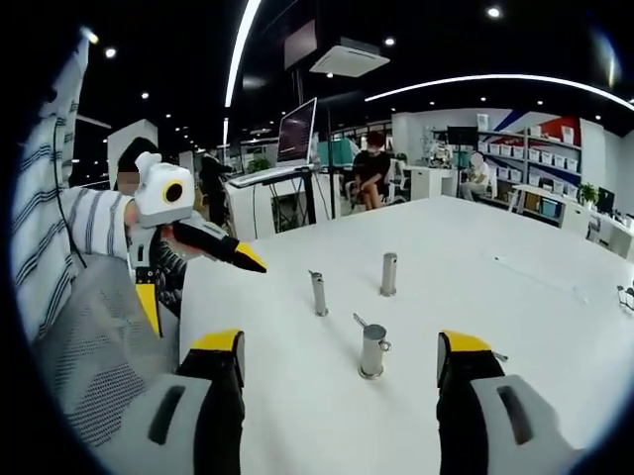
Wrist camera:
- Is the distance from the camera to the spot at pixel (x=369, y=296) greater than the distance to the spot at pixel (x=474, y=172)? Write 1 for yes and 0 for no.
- 0
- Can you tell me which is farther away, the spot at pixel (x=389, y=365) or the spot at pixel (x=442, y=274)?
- the spot at pixel (x=442, y=274)
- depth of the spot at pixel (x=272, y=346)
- approximately 8.9 inches
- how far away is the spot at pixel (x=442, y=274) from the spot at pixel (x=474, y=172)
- approximately 162.7 inches
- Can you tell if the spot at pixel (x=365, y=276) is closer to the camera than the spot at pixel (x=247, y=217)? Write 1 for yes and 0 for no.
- 1
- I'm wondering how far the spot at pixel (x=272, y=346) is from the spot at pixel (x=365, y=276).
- approximately 7.9 inches
